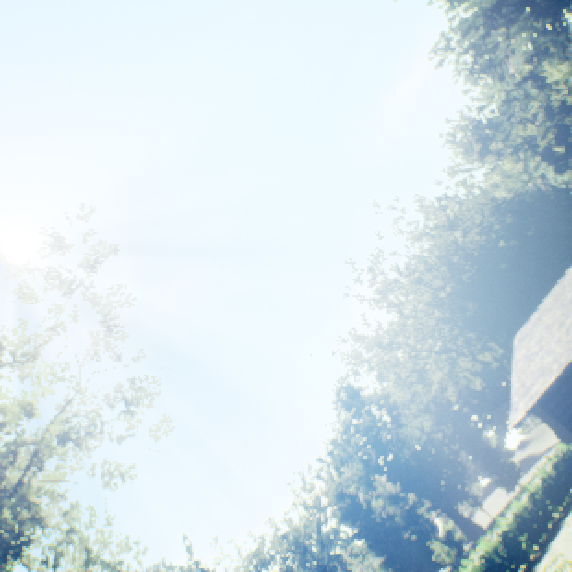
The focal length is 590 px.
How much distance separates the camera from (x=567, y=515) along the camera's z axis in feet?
119

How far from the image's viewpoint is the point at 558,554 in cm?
2862

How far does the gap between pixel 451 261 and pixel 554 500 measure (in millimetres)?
17183

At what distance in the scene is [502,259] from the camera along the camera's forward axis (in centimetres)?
4673

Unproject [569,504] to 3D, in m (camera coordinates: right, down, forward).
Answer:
(17.77, 13.56, 39.45)

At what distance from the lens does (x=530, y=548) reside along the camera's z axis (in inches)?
1388

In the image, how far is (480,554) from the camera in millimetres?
33331

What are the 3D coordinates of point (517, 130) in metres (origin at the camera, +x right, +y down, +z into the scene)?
(22.63, -15.65, 58.48)

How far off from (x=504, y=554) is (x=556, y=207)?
23.5m

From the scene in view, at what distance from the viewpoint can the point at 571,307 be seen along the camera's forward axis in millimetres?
19963

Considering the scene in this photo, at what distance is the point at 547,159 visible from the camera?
179 ft

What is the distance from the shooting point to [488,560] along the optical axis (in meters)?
33.1

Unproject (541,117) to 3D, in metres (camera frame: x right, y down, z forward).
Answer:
(22.33, -15.12, 52.29)

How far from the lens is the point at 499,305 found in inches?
1746
